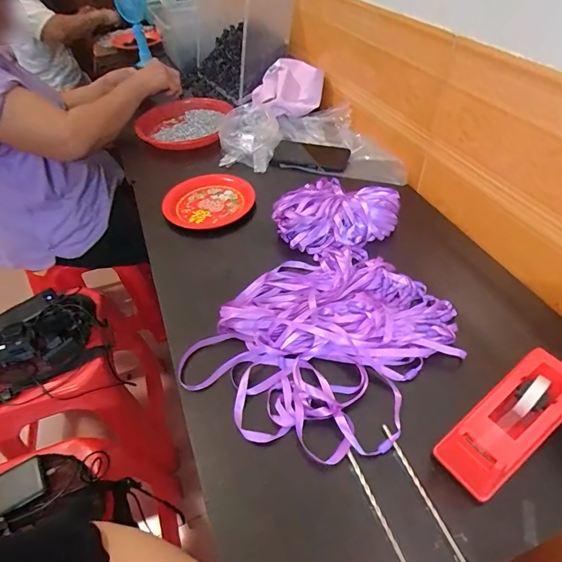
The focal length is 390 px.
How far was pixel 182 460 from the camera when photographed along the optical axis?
1.201 m

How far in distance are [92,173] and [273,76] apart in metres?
0.542

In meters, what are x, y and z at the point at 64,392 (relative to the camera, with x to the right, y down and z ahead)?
(-0.457, 0.235, 0.824)

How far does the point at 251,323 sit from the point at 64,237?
77.9 centimetres

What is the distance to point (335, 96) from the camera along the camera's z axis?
3.194 ft

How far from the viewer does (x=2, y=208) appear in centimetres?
98.0

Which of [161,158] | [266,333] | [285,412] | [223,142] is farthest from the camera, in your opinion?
[161,158]

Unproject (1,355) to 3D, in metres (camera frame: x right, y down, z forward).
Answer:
(-0.622, 0.165, 0.868)

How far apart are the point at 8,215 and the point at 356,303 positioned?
93.8 centimetres

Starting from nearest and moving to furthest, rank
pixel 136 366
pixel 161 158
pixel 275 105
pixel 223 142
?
1. pixel 223 142
2. pixel 275 105
3. pixel 161 158
4. pixel 136 366

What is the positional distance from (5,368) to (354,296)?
806 mm

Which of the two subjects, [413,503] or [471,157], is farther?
[471,157]

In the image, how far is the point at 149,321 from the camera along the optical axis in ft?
4.848

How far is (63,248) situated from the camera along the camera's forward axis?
103.6 centimetres

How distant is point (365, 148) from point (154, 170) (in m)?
0.604

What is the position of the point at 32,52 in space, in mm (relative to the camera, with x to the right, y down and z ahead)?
(-1075, -987, 1688)

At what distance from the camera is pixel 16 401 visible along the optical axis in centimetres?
80.5

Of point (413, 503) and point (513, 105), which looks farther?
point (513, 105)

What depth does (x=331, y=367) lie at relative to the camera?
48.5 centimetres

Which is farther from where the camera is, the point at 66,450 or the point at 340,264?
the point at 66,450

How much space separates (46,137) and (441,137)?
0.820 metres

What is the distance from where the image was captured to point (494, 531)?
1.185 feet

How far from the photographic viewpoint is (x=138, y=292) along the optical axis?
1.390 m
